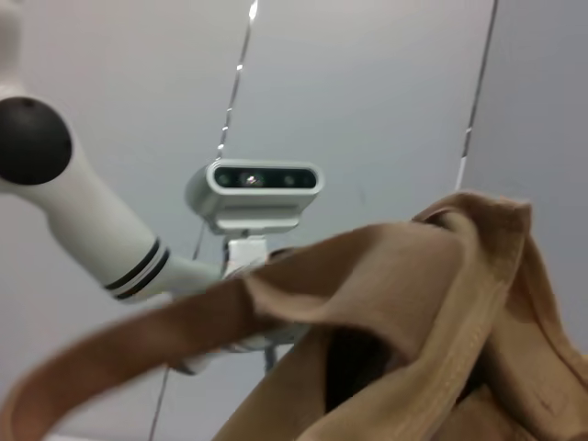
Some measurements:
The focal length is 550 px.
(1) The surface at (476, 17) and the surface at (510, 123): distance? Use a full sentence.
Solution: The surface at (476, 17) and the surface at (510, 123) are 21.4 centimeters apart.
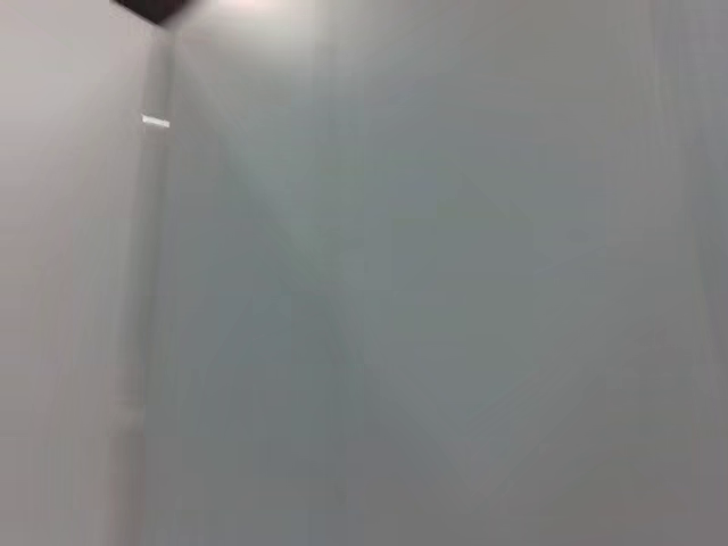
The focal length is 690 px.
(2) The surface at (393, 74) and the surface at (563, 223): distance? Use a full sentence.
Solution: The surface at (393, 74) and the surface at (563, 223) are 27.2 centimeters apart.
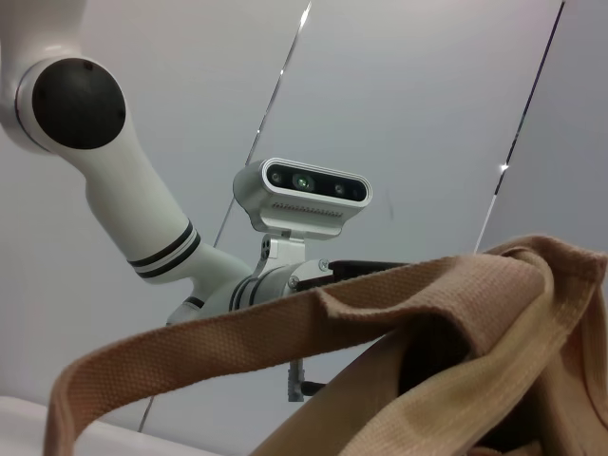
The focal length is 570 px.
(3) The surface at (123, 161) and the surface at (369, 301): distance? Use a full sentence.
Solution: The surface at (123, 161) and the surface at (369, 301) are 27.1 centimeters apart.
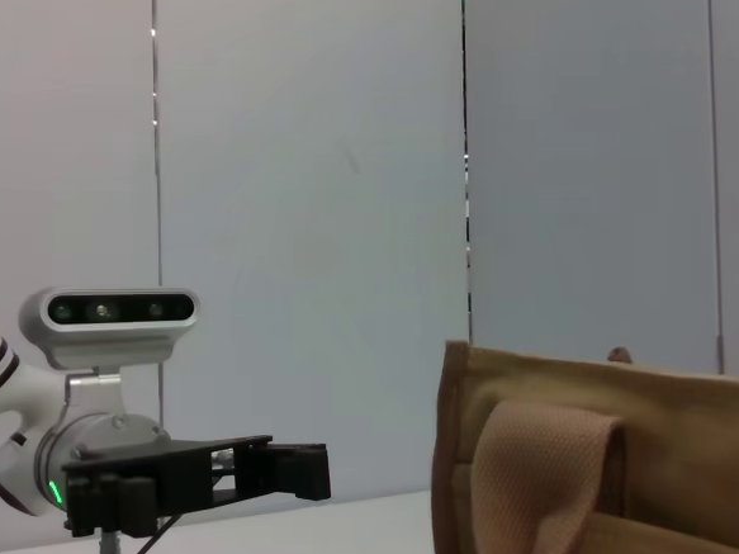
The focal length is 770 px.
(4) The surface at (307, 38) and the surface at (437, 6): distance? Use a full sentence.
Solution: The surface at (307, 38) and the surface at (437, 6) are 19.1 centimeters apart.
